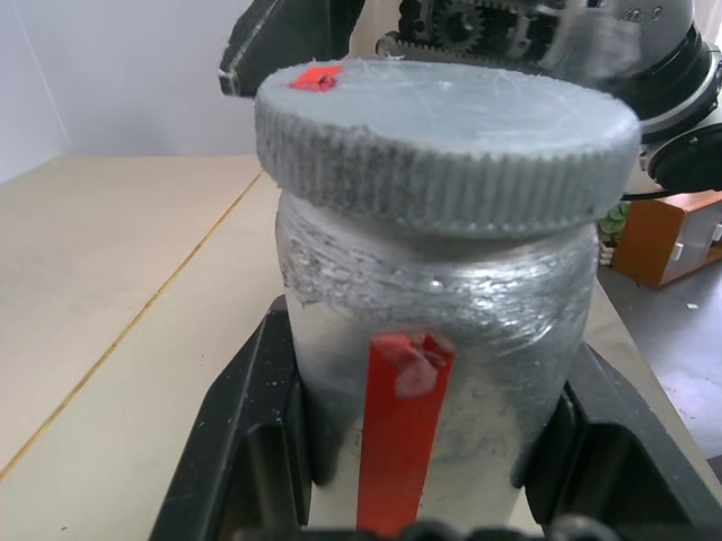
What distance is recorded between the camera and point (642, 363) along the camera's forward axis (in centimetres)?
28.1

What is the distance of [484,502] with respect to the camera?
68 mm

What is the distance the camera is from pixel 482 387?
5.7 cm

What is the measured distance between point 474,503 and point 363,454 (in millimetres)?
20

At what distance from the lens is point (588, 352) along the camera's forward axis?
0.232 ft

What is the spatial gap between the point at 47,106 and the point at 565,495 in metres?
0.947

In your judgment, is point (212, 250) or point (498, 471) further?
point (212, 250)

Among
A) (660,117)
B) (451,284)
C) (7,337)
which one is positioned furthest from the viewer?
(7,337)

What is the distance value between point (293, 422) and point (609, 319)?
0.323 m

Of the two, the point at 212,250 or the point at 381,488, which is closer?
the point at 381,488

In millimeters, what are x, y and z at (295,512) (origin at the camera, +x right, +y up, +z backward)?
(-10, -36, -66)

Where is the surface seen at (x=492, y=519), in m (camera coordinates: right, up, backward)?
(0.021, -0.040, -0.072)

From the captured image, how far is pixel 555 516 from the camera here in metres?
0.067

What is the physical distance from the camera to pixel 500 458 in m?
0.064

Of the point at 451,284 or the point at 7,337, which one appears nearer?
the point at 451,284

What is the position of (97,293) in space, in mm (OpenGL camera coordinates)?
(-237, -19, -395)

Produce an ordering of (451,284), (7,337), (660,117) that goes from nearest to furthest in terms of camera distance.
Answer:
1. (451,284)
2. (660,117)
3. (7,337)

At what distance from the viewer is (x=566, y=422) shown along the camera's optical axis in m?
0.062

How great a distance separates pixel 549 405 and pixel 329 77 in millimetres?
57

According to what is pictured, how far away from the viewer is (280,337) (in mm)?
71

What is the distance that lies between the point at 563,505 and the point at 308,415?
41 mm

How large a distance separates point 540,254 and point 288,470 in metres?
0.045

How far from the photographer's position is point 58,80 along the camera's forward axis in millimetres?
768
